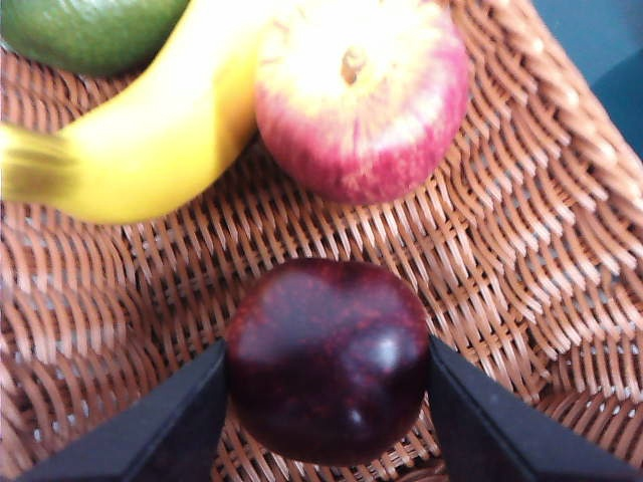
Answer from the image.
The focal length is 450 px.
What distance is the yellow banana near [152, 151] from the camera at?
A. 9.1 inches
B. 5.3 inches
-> B
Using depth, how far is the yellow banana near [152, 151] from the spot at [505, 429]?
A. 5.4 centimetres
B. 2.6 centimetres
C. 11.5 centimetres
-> C
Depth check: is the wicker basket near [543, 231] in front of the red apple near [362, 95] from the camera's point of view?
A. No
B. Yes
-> A
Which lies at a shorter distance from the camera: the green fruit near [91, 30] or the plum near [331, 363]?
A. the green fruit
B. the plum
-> B
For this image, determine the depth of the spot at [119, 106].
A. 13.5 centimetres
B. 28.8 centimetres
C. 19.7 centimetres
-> A
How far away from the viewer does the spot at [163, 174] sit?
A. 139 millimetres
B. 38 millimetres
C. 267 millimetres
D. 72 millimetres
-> A
